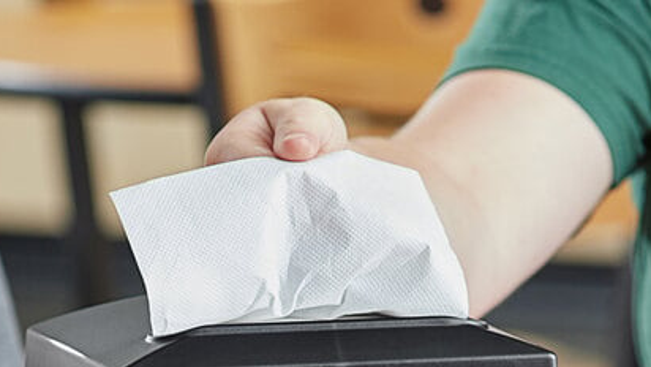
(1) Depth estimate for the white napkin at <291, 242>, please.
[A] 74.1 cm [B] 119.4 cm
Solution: [B]
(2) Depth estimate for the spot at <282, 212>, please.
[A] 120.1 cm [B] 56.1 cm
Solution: [A]
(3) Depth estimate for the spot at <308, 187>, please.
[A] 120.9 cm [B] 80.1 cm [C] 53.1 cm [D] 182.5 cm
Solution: [A]
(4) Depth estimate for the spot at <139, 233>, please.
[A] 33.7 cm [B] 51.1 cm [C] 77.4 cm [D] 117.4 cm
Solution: [D]
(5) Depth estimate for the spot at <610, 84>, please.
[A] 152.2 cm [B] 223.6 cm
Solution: [A]
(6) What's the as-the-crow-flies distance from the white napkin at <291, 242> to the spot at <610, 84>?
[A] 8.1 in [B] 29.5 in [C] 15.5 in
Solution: [C]
